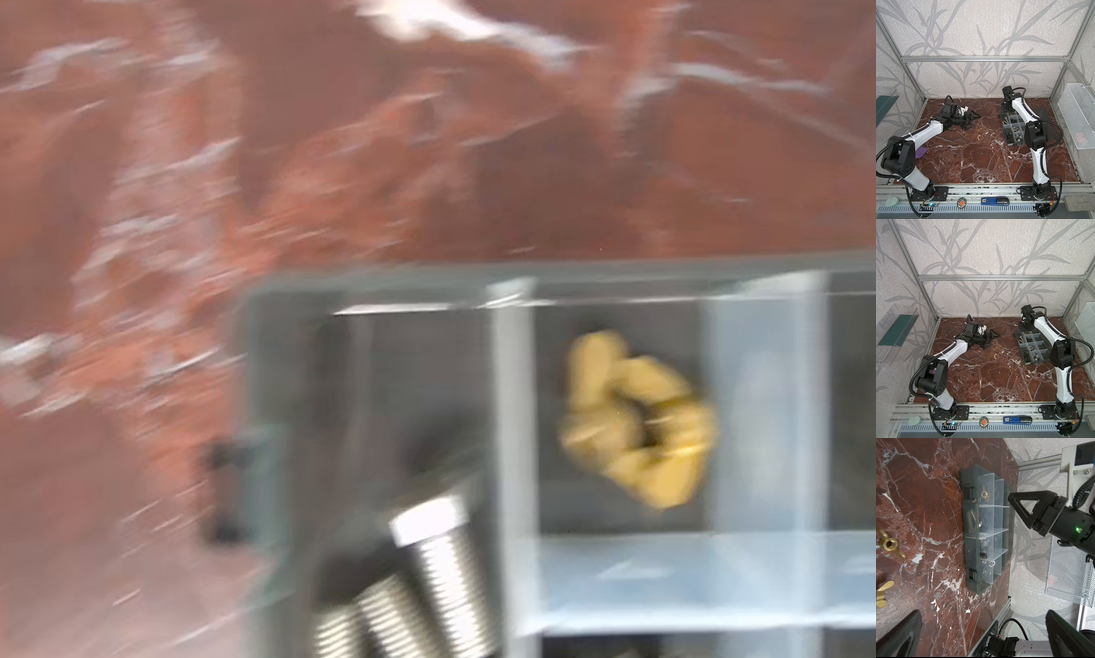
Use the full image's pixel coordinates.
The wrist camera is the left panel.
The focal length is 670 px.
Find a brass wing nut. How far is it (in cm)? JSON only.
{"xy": [634, 429], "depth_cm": 19.6}
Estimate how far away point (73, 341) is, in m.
0.21
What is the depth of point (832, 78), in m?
0.20
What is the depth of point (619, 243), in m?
0.21
